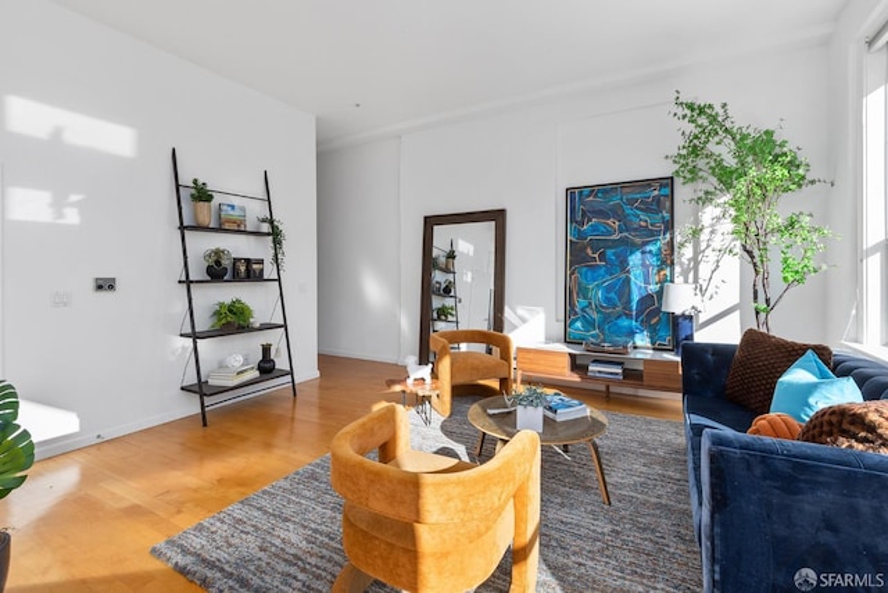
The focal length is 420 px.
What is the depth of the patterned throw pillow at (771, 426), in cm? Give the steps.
Edges: (752, 422), (802, 430)
Actual size ≈ 18.9 cm
Apparent size = √((802 - 752)² + (430 - 422)²) = 51 px
Depth = focal length × actual size / apparent size = 420 × 18.9 / 51 = 155.6 cm
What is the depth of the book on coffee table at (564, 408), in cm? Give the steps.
Edges: (545, 399), (588, 415)
Actual size ≈ 27.2 cm
Apparent size = √((588 - 545)² + (415 - 399)²) = 46 px
Depth = focal length × actual size / apparent size = 420 × 27.2 / 46 = 248.3 cm
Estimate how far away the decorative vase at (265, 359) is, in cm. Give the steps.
Edges: (266, 343), (266, 374)
Actual size ≈ 31.2 cm
Apparent size = 374 - 343 = 31 px
Depth = focal length × actual size / apparent size = 420 × 31.2 / 31 = 422.7 cm
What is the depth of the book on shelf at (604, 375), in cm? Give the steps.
Edges: (586, 373), (623, 376)
Actual size ≈ 34.6 cm
Apparent size = √((623 - 586)² + (376 - 373)²) = 37 px
Depth = focal length × actual size / apparent size = 420 × 34.6 / 37 = 392.8 cm
